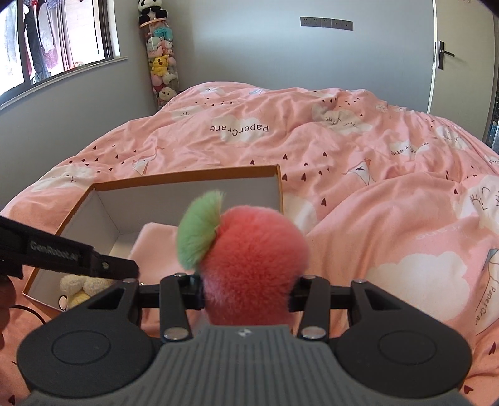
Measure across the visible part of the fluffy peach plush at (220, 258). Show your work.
Actual size ~ 5.8 cm
Edge pixels: (176, 246), (296, 281)
Size in pixels = sqrt((296 - 176)**2 + (281 - 246)**2) = 125 px
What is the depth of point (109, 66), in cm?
140.6
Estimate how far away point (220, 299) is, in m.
0.095
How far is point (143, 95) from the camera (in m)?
1.891
